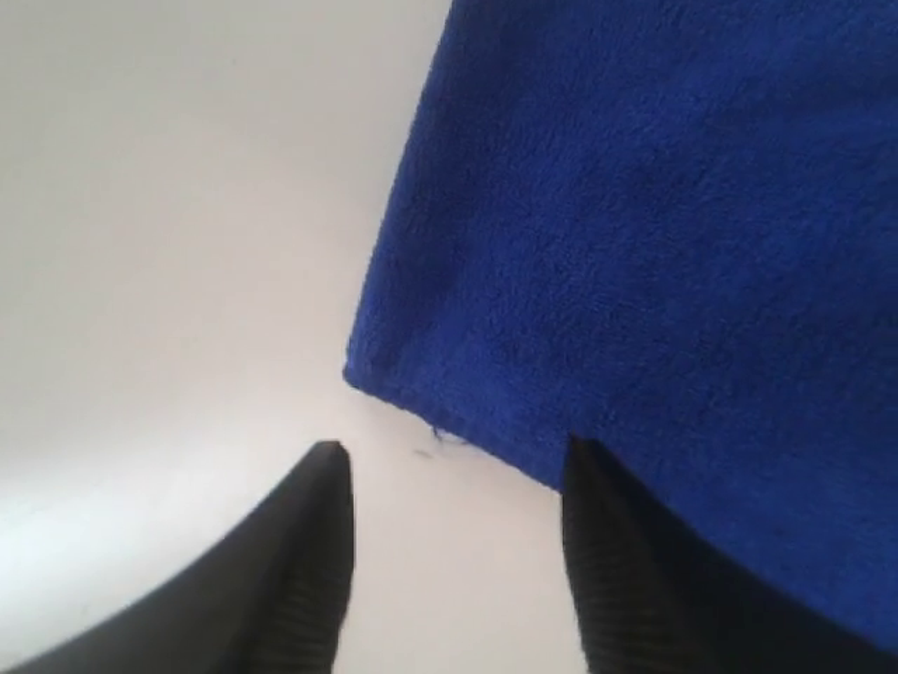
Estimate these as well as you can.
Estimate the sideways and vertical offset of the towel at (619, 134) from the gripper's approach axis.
3.6 cm to the right / 5.4 cm up.
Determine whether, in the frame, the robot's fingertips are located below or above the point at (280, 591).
Above.
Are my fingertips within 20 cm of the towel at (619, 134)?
Yes.
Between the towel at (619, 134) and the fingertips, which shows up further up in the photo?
The towel at (619, 134).
